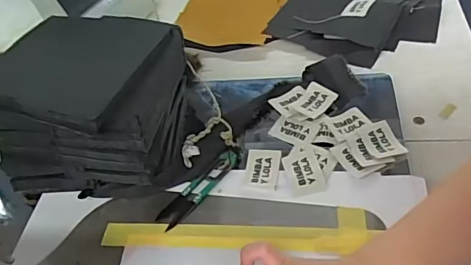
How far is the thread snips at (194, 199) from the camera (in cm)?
45.4
